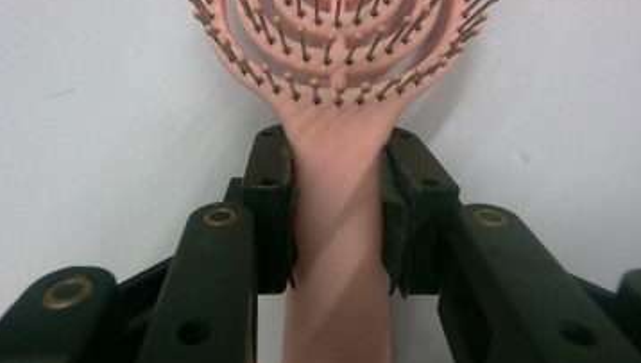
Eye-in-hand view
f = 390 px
The distance from the camera to the surface at <56, 242> is one hundred twenty-nine millimetres.
The surface at <163, 58> has a depth from the camera of one hundred twenty-five millimetres.
The vector from the surface at <566, 154> to the hairbrush seen at <341, 33> has a length of sixty-seven millimetres.
From the lens, the surface at <629, 206> is about one hundred one millimetres away.
The distance between the lens and the hairbrush seen at <341, 33> is ninety-one millimetres.
